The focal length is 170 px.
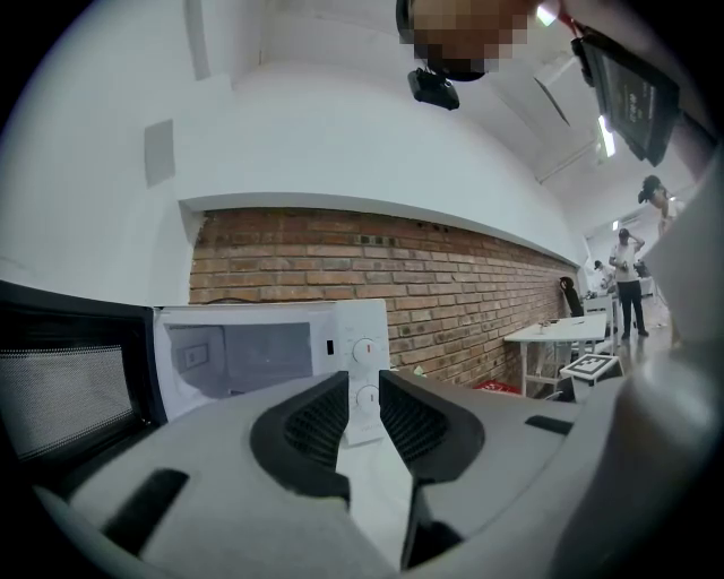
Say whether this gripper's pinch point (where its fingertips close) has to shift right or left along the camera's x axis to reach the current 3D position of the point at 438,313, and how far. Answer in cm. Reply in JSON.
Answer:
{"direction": "right", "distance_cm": 36.6}

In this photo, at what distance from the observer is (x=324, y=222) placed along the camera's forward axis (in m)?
0.713

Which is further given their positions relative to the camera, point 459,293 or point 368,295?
point 459,293

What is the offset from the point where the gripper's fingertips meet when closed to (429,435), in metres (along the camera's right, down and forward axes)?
(0.022, 0.013, -0.050)

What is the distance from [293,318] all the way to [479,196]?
3.870 feet

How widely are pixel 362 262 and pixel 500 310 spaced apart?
3.226ft

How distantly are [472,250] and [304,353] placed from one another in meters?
1.108

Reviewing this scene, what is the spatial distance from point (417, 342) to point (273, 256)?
2.375 ft

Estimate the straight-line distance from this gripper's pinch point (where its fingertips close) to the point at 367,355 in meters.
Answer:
0.151

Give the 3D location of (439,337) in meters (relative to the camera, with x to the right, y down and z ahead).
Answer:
(0.377, 0.237, 0.781)

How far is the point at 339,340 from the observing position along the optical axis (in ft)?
0.819

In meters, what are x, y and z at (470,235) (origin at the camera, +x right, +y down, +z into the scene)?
(0.697, -0.350, 0.979)

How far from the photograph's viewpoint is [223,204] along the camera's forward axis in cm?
51.5

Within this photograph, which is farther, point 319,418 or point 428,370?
point 428,370

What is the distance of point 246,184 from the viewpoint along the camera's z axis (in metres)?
0.484

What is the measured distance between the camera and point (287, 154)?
53.4 centimetres

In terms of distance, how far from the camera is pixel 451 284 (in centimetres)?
85.8

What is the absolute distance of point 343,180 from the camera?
0.592 metres

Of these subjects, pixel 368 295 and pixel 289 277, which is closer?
pixel 289 277

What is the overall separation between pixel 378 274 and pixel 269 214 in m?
0.543

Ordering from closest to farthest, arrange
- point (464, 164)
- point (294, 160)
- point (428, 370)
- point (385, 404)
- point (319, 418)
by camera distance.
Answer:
point (319, 418), point (385, 404), point (294, 160), point (428, 370), point (464, 164)

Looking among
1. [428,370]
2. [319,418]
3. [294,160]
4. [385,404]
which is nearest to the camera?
[319,418]

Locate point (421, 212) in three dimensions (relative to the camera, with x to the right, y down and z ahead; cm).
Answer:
(27.1, -35.9, 72.9)

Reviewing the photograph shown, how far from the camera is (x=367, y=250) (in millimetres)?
748

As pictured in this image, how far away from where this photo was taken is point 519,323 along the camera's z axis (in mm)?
1018

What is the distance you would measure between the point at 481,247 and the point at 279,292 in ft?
3.978

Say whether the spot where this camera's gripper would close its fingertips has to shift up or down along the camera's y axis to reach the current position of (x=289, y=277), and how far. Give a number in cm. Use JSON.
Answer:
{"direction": "up", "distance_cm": 9.9}
